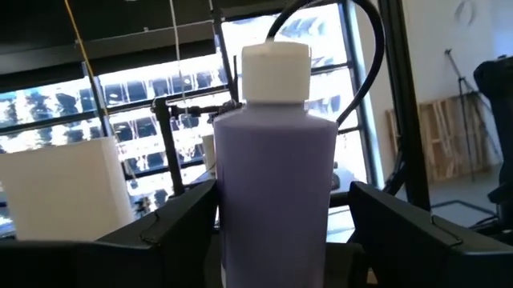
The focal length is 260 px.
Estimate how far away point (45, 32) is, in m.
2.664
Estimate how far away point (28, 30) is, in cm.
264.6
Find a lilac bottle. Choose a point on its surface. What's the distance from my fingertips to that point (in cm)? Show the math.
Where the fingertips would meet: at (283, 191), depth ≈ 11.0 cm
Lilac bottle: at (276, 169), depth ≈ 8.7 cm
Forward = object depth − fingertip depth = 8.7 − 11.0 = -2.3 cm
Right of the fingertips ≈ -0.4 cm
Down from the fingertips ≈ -1.1 cm
Total distance = √(forward² + right² + down²) = √((-2.3)² + (-0.4)² + (-1.1)²) = 2.6 cm
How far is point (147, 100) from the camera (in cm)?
303.7
